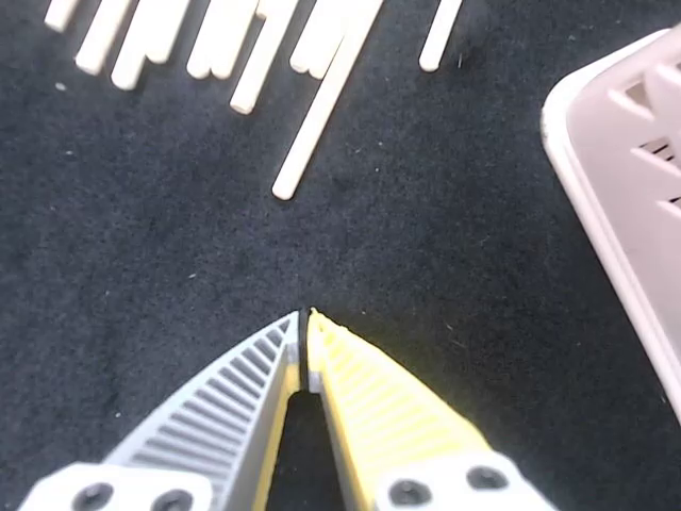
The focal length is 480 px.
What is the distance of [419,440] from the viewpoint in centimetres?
8.6

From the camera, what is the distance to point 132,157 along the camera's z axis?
0.15 metres

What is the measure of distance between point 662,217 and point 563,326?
4.5 centimetres

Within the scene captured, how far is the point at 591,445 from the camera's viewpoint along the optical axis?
0.530 feet

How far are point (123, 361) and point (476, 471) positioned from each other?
11.1cm

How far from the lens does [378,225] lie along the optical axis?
0.16 m

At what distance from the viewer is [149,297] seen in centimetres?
14.8

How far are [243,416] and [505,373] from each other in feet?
0.33

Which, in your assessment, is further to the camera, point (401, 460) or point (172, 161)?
point (172, 161)

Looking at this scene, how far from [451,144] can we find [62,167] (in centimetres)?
12.3

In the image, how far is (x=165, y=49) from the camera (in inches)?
6.03

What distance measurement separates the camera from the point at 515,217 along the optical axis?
0.16 m

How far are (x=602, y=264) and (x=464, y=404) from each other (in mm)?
67

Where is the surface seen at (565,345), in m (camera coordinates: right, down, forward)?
(0.079, 0.032, 0.162)

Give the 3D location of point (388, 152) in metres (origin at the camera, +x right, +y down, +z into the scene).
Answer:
(0.020, -0.032, 0.158)

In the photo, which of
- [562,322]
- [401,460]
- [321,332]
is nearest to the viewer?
[401,460]

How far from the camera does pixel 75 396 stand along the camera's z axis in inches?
5.68

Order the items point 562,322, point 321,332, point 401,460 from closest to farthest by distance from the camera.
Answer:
point 401,460, point 321,332, point 562,322

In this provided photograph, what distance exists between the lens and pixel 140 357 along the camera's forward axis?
0.482 feet

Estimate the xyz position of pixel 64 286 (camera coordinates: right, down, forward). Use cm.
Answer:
(-7.9, 1.1, 14.6)

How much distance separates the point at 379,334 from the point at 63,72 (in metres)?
0.13

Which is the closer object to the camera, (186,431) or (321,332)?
(186,431)
